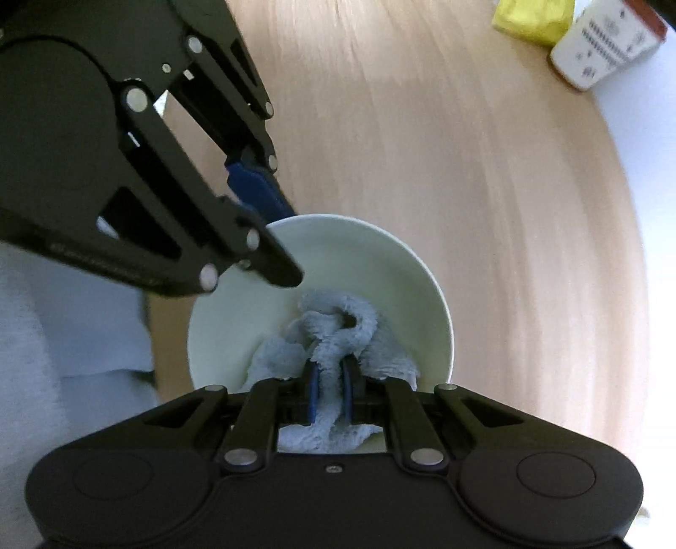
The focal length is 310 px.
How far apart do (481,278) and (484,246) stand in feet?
0.069

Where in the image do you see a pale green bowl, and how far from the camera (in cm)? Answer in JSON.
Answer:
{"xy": [372, 253], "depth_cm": 13.9}

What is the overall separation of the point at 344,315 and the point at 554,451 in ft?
0.368

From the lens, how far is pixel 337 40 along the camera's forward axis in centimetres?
19.8

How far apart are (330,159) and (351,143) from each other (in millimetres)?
19

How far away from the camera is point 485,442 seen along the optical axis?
0.185ft

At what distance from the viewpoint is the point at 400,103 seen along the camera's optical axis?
0.636 feet

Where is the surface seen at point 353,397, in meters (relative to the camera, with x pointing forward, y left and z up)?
(0.099, -0.006, -0.035)

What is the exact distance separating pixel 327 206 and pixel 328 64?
0.120 metres

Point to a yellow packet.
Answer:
(532, 16)

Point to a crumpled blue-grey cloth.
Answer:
(338, 325)

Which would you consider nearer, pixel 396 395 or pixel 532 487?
pixel 532 487

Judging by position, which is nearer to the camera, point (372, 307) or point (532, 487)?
point (532, 487)

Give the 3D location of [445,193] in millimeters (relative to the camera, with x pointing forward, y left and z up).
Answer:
(189, -70, 61)

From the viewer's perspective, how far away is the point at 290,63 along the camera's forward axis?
0.631 ft

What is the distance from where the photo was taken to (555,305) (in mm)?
188

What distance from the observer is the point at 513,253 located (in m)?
0.188

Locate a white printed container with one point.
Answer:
(609, 46)

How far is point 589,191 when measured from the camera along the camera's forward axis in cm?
20.2

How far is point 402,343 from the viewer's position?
148 millimetres

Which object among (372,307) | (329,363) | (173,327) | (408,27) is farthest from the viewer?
(408,27)
